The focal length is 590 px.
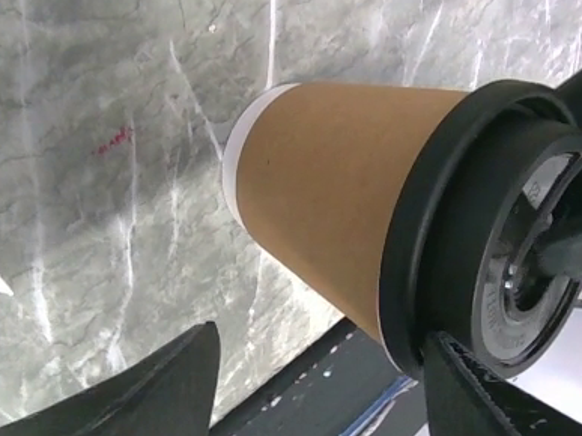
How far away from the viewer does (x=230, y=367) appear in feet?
0.809

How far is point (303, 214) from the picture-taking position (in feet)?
0.552

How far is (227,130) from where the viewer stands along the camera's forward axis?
8.26 inches

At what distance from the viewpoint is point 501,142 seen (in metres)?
0.137

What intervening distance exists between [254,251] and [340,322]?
75 mm

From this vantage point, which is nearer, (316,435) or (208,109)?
(208,109)

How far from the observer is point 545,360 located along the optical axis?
0.469 metres

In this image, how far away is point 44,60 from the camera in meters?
0.167

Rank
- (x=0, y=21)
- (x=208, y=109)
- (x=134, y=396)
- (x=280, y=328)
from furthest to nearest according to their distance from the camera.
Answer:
1. (x=280, y=328)
2. (x=208, y=109)
3. (x=0, y=21)
4. (x=134, y=396)

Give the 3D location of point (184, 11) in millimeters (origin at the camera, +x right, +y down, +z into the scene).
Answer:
(-32, -62, 187)

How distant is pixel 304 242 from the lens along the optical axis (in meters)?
0.169

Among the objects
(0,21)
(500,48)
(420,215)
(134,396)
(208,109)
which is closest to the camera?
(134,396)

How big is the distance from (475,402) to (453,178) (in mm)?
60

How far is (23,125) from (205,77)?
0.058m

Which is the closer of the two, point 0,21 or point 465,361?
point 465,361

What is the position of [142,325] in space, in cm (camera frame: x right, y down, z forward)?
(-5.3, 3.9, 21.2)

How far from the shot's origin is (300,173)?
6.79 inches

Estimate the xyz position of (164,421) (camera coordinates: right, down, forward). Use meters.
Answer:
(-0.023, 0.036, 0.104)

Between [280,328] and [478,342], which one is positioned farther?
[280,328]

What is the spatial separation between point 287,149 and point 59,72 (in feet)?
0.216

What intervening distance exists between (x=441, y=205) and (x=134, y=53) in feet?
0.339

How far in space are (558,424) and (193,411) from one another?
0.075m

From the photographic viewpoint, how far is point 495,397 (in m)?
0.092
